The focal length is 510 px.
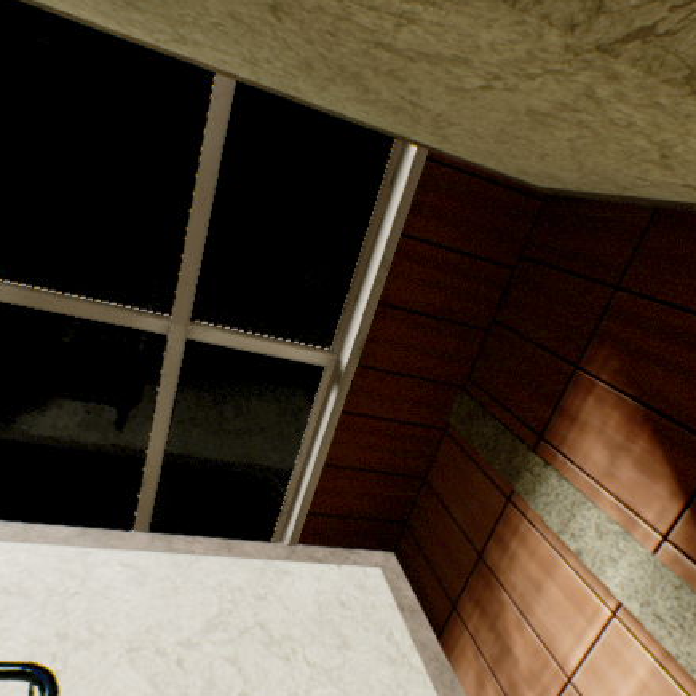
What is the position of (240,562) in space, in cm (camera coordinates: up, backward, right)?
(-177, -396, -88)

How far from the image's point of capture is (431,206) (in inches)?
146

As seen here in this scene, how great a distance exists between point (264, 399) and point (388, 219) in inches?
64.7

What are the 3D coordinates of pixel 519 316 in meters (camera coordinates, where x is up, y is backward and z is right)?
(0.20, -3.86, 1.24)

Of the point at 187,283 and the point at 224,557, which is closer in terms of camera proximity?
the point at 187,283

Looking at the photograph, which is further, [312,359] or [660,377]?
[312,359]

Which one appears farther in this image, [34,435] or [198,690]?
[34,435]

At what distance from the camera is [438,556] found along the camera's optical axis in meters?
4.08

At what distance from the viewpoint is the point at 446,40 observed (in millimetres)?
1427

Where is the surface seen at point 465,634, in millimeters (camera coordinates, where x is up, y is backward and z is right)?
(-2100, -3562, 852)

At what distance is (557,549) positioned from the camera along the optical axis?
9.90 feet

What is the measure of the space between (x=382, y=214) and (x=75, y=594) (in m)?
3.37

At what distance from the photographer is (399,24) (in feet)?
4.64

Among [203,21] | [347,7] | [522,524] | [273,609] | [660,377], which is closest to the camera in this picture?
[347,7]

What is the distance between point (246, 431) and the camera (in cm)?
409

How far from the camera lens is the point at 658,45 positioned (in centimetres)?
119

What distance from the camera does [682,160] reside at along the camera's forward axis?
6.17ft

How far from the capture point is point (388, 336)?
3.95 meters

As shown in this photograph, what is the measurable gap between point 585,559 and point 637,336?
1.26 m

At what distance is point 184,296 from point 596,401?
2.71 m

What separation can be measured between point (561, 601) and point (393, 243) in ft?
8.23

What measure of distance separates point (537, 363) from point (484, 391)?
1.85 feet

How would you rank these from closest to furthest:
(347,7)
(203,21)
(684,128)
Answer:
(347,7), (684,128), (203,21)
